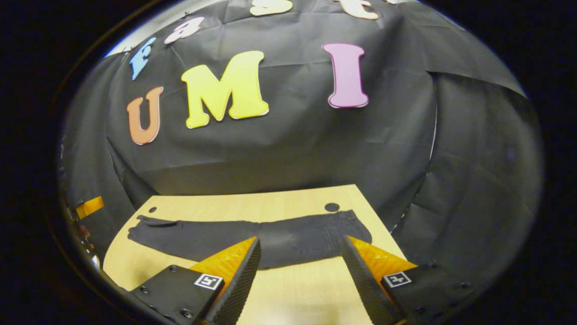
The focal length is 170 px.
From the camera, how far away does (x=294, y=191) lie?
68.6 cm

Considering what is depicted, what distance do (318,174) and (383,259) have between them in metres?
0.599

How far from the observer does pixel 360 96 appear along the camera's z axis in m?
0.529

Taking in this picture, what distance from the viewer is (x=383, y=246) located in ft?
1.105

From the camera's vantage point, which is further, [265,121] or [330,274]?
[265,121]

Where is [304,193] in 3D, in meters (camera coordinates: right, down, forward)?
(0.065, 0.147, 0.661)

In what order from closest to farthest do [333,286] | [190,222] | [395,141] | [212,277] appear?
[212,277] → [333,286] → [190,222] → [395,141]

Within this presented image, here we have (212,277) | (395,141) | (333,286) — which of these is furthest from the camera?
(395,141)

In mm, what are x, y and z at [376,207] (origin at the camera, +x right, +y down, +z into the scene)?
(437, 253, 698)

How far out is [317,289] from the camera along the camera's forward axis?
9.91 inches

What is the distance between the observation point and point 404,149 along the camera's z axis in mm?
585

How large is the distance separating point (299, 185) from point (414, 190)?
608 mm

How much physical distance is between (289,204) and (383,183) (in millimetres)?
447

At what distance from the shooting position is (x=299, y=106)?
0.549 metres

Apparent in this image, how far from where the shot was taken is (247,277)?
88 mm

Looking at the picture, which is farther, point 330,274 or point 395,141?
point 395,141

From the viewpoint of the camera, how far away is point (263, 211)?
0.571 metres

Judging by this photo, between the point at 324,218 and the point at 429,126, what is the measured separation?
2.188 ft

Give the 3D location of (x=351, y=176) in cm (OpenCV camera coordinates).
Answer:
(27.9, 6.8, 68.2)

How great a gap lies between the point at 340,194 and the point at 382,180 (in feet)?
0.753

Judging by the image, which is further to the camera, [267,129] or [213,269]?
[267,129]

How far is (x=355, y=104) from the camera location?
544mm

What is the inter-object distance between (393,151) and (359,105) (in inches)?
10.77
